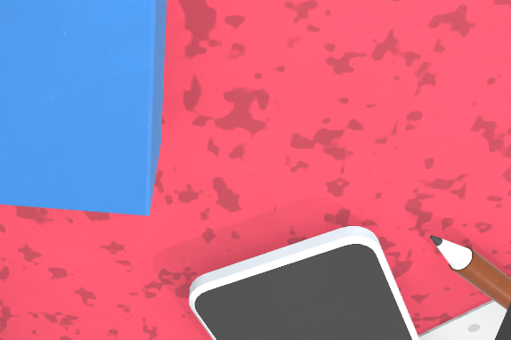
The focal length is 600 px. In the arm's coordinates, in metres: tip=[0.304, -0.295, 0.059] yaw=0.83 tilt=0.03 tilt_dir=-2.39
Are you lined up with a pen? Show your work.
Pen: pixel (477, 271)
Going straight down, the gripper lands at: (213, 58)
Gap right in the picture ≈ 0.087 m
Gap up in the picture ≈ -0.070 m
Picture right, in the arm's axes = (cos(yaw), sin(yaw)) = (cos(0.83), sin(0.83)) = (0.675, 0.738)
Picture up, in the arm's axes = (-sin(yaw), cos(yaw)) = (-0.738, 0.675)
Move = gap right * picture right + gap up * picture up = 0.087 * (0.675, 0.738) + (-0.070) * (-0.738, 0.675) = (0.110, 0.017) m
Target = tip + move = (0.304, -0.295) + (0.110, 0.017) = (0.414, -0.278) m
Distance to move = sqrt(0.110^2 + 0.017^2) = 0.111 m
Lined up (within 0.02 m)? 0.111 >= 0.02, so no
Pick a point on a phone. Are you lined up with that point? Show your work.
Phone: pixel (318, 326)
Going straight down, the gripper lands at: (213, 58)
Gap right in the picture ≈ 0.038 m
Gap up in the picture ≈ -0.098 m
Picture right, in the arm's axes = (cos(yaw), sin(yaw)) = (cos(0.83), sin(0.83)) = (0.675, 0.738)
Picture up, in the arm's axes = (-sin(yaw), cos(yaw)) = (-0.738, 0.675)
Move = gap right * picture right + gap up * picture up = 0.038 * (0.675, 0.738) + (-0.098) * (-0.738, 0.675) = (0.098, -0.038) m
Target = tip + move = (0.304, -0.295) + (0.098, -0.038) = (0.402, -0.333) m
Distance to move = sqrt(0.098^2 + (-0.038)^2) = 0.105 m
Lined up (within 0.02 m)? 0.105 >= 0.02, so no
